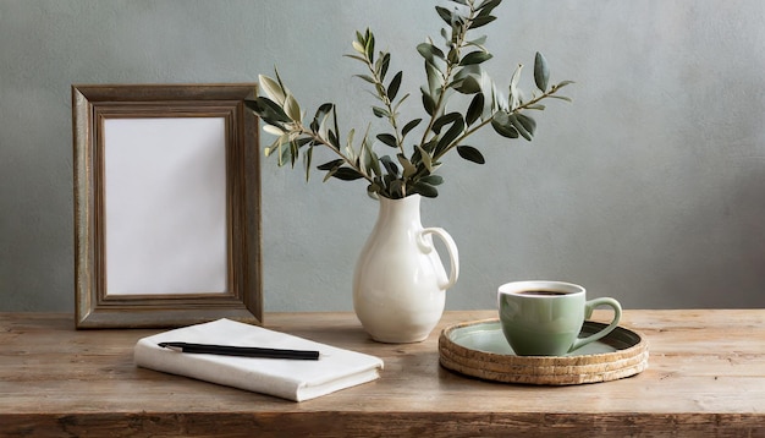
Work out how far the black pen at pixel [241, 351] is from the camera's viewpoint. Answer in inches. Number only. 52
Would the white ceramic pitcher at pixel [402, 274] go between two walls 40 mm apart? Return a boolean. False
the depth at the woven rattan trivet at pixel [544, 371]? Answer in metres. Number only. 1.28
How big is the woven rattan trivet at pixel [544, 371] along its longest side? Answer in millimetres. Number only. 191
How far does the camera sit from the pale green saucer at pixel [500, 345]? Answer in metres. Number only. 1.40
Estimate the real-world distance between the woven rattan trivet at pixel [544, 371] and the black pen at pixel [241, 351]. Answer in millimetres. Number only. 280
